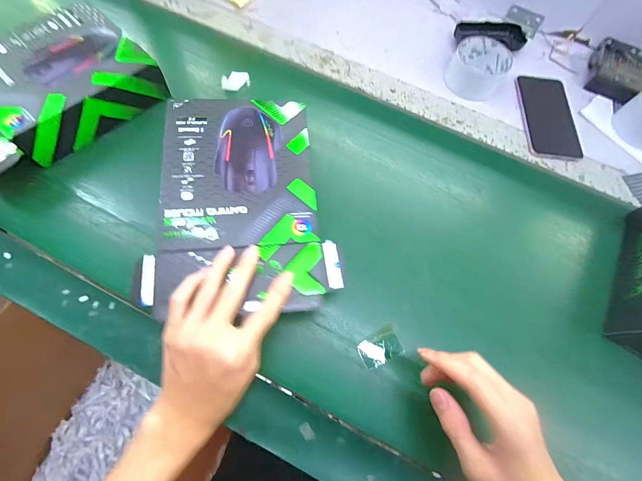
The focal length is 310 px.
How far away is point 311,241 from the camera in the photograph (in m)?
0.311

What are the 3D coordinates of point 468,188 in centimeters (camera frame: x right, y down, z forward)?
(19.7, -7.0, 41.2)

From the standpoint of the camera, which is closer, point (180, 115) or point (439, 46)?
point (180, 115)

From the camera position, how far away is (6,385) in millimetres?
597

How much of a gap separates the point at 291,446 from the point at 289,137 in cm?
31.7

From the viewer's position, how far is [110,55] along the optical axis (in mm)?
380

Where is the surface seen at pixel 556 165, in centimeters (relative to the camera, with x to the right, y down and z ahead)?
(32.7, -10.4, 42.8)

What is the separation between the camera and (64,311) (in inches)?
12.63

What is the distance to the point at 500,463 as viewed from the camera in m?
0.229

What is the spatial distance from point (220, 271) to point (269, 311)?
0.201 feet

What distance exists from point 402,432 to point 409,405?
0.032 m

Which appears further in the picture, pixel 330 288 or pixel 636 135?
pixel 636 135

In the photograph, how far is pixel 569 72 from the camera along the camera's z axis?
490 mm

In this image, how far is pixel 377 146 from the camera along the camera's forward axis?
1.383 ft

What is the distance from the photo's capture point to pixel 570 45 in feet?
1.676

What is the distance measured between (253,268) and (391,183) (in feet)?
0.737

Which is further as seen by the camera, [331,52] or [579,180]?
[331,52]

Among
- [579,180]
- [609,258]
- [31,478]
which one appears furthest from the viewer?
[31,478]

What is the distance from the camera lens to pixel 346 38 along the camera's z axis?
1.639ft

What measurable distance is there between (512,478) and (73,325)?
417 millimetres

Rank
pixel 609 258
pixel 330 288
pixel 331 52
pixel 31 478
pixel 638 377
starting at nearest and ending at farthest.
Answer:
1. pixel 330 288
2. pixel 638 377
3. pixel 609 258
4. pixel 331 52
5. pixel 31 478

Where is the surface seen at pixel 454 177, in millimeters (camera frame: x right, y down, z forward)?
(180, -86, 417)

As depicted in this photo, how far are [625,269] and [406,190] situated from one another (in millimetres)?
265
